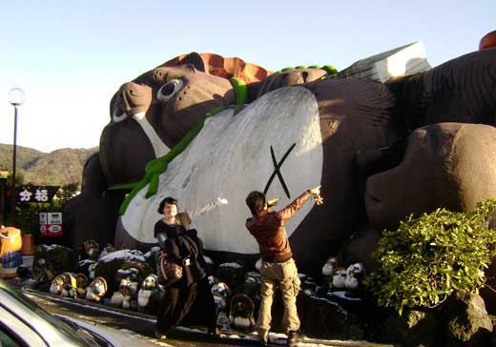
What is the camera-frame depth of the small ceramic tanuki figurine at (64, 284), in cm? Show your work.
Opposite edges: (49, 287), (76, 287)
True size across the line of sight ≈ 32.7 cm
Apparent size = 76 - 49 = 27 px
Focal length ≈ 550 px
Distance from the camera = focal length × true size / apparent size = 550 × 32.7 / 27 = 666.1 cm
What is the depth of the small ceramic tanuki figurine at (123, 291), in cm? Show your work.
Opposite edges: (124, 278), (124, 308)
True size across the line of sight ≈ 31.1 cm
Apparent size = 308 - 278 = 30 px
Distance from the camera = focal length × true size / apparent size = 550 × 31.1 / 30 = 570.2 cm
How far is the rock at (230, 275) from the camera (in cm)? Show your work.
Opposite edges: (215, 275), (245, 275)
True size across the line of sight ≈ 30.3 cm
Apparent size = 245 - 215 = 30 px
Distance from the camera = focal length × true size / apparent size = 550 × 30.3 / 30 = 555.5 cm
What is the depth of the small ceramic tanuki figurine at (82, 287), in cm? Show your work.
Opposite edges: (82, 273), (82, 298)
True size across the line of sight ≈ 29.9 cm
Apparent size = 298 - 273 = 25 px
Distance from the camera = focal length × true size / apparent size = 550 × 29.9 / 25 = 657.8 cm
